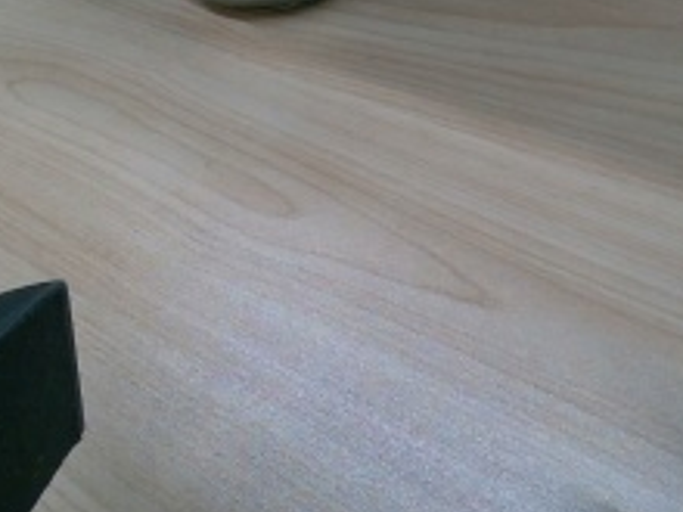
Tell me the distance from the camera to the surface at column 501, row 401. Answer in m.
roughly 0.103 metres
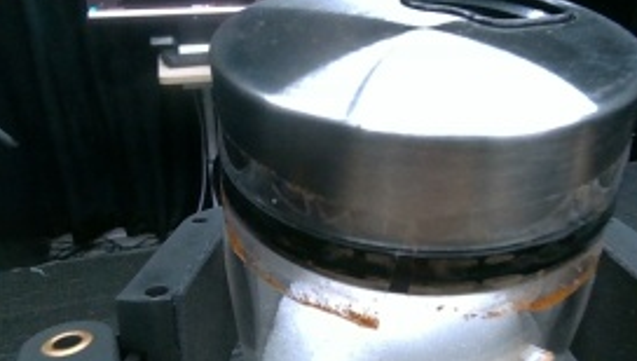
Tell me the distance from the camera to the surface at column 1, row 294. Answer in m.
roughly 0.255 metres
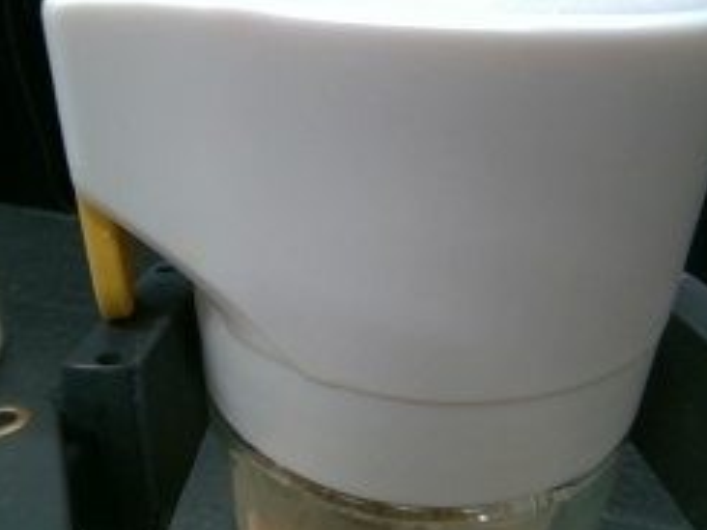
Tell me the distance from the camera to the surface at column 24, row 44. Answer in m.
roughly 1.206 metres
